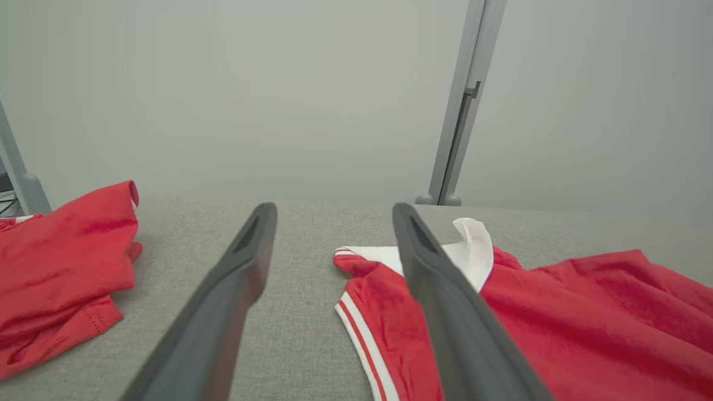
1. How far away from the viewer does the point at (394, 392) sit in centimeters?
about 18.8 cm
2. From the point at (169, 273), how far is the point at (623, 259) in centimeters?
about 41.5 cm
3. Tell me how far into the scene the point at (169, 273) sits, measured from the camera. [centimeters]
about 26.5 cm
